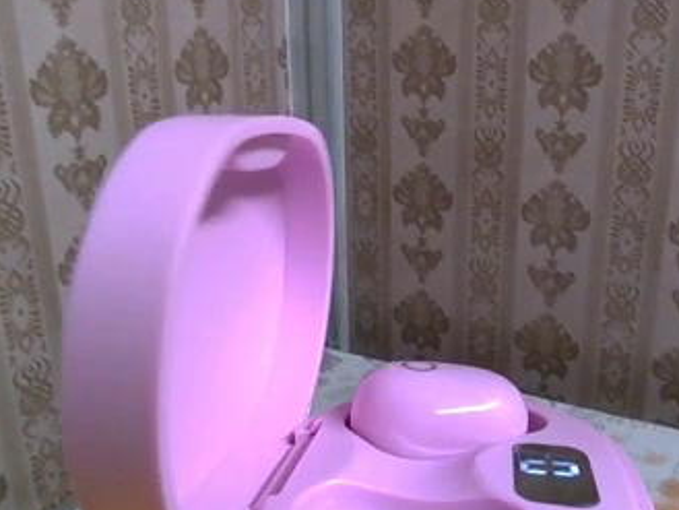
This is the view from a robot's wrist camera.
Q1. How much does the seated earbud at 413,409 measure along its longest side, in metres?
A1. around 0.021 m

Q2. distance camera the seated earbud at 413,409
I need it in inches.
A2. around 3.5 in

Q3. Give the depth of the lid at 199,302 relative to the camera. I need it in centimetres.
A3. around 8.1 cm

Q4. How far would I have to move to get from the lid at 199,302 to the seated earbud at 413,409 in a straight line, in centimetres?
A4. around 2.6 cm

